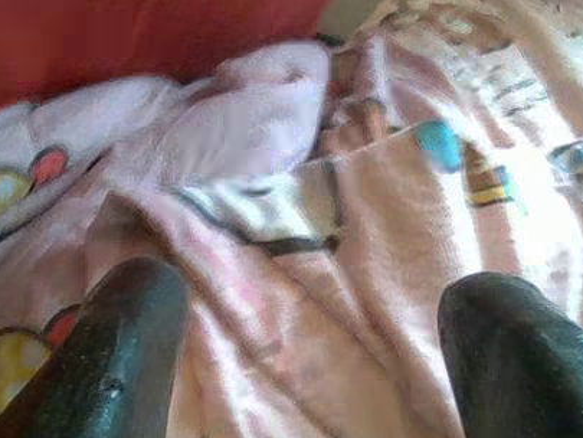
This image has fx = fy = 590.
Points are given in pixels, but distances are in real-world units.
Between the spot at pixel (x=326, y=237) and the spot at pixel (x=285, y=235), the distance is 26 mm.
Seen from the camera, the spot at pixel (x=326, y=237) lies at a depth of 353 mm.
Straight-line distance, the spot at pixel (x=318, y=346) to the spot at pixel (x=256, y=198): 102 mm.
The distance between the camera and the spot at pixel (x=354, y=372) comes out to 309 mm.
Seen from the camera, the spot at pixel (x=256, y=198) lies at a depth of 361 mm.
